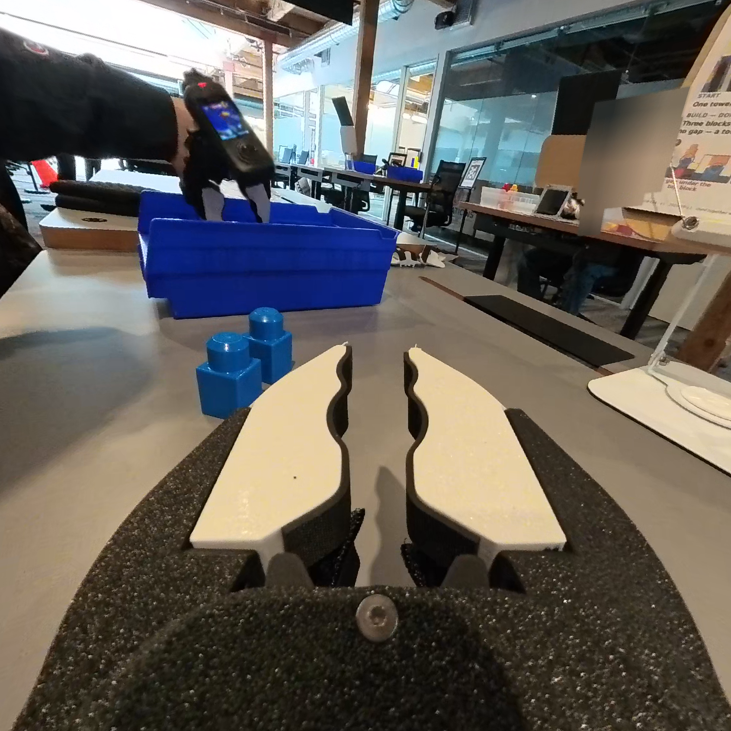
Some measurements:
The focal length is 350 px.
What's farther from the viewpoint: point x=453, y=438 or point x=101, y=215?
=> Point x=101, y=215
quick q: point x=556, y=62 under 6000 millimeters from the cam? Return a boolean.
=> True
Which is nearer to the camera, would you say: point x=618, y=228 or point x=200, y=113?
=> Point x=200, y=113
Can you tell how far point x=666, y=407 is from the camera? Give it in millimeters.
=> 340 millimeters
